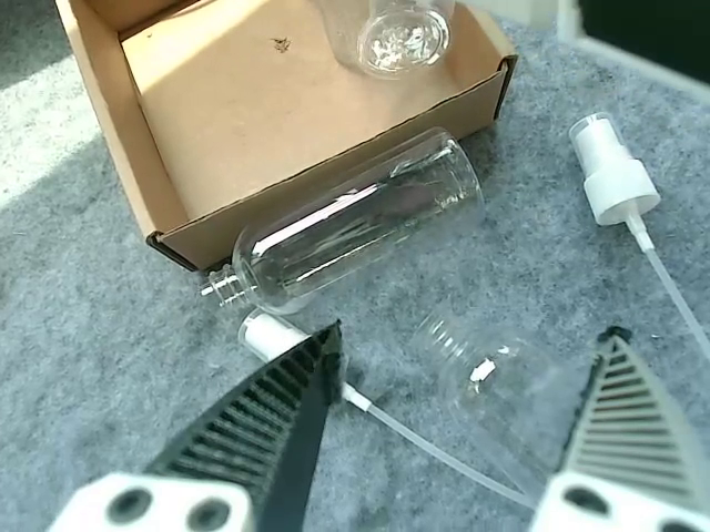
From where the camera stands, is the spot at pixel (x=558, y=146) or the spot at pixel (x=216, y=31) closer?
spot at pixel (x=558, y=146)
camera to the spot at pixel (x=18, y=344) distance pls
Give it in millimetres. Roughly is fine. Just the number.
223
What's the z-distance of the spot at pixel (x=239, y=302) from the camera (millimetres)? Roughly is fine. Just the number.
192
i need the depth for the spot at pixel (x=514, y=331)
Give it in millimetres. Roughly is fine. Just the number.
195
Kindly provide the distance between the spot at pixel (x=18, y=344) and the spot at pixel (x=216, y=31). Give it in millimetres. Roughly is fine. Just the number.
178
